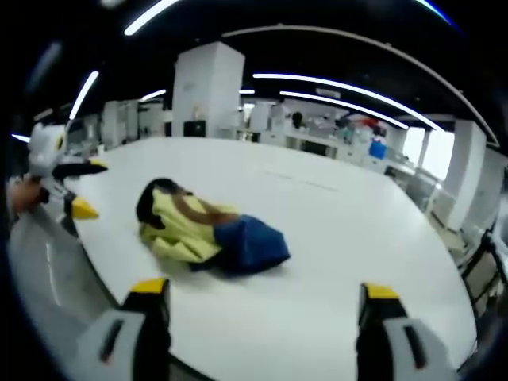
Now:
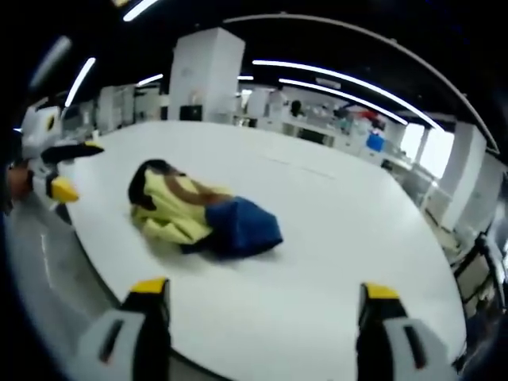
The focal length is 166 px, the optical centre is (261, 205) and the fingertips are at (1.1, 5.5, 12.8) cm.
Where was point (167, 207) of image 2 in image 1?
[175, 226]
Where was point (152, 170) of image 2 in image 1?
[159, 189]
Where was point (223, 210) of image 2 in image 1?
[231, 230]
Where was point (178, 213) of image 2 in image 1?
[186, 232]
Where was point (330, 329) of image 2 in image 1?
[335, 338]
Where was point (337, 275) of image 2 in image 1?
[343, 287]
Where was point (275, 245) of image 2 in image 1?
[282, 261]
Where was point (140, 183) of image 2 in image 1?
[148, 203]
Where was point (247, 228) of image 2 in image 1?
[255, 247]
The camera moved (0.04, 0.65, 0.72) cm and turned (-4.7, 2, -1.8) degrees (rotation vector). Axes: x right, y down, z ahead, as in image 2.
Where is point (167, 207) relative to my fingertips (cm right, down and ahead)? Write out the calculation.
In image 1: (175, 226)
Lens distortion: too large to triangulate
Estimated depth ≈ 19.2 cm
Right of the camera ≈ -12.3 cm
Down from the camera ≈ 0.3 cm
From the fingertips = (right, down, depth) - fingertips = (-12.3, 0.3, 19.2) - (1.1, 5.5, 12.8) = (-13.4, -5.2, 6.4) cm
Would the fingertips close on that exact spot? no
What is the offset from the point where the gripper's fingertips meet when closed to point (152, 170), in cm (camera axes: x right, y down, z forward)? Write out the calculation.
In image 1: (159, 189)
Lens distortion: too large to triangulate
Estimated depth ≈ 22.6 cm
Right of the camera ≈ -18.0 cm
Down from the camera ≈ -5.8 cm
From the fingertips = (right, down, depth) - fingertips = (-18.0, -5.8, 22.6) - (1.1, 5.5, 12.8) = (-19.1, -11.3, 9.8) cm
Would the fingertips close on that exact spot? no
